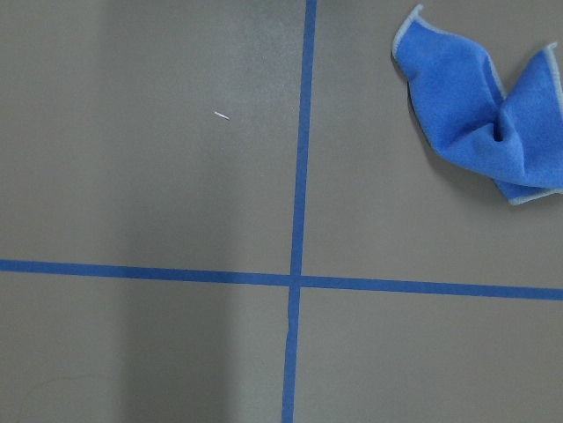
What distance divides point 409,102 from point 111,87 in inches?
10.76

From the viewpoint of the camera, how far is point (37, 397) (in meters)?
0.346

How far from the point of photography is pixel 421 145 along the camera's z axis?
0.371 m

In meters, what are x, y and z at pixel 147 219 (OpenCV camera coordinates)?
(-0.120, 0.009, 0.361)

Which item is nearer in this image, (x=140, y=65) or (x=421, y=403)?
(x=421, y=403)

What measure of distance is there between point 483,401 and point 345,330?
13.4 centimetres

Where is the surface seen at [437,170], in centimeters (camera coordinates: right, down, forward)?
(14.0, -3.6, 36.9)

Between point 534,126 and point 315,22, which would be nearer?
point 534,126

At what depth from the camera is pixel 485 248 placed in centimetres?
36.2

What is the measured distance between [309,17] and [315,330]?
0.285 m

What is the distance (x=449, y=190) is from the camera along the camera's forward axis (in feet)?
1.203

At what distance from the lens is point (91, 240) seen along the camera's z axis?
1.177ft

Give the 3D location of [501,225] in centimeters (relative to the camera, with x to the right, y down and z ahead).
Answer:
(19.6, 1.3, 36.4)

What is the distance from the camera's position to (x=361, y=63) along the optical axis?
376 mm

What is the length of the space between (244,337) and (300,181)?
14.5 cm

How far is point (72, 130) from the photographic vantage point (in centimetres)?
36.7

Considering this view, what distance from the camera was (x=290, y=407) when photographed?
1.142ft

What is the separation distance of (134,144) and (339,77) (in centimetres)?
19.6

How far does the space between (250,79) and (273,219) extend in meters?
0.130

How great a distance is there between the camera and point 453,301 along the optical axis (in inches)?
14.07
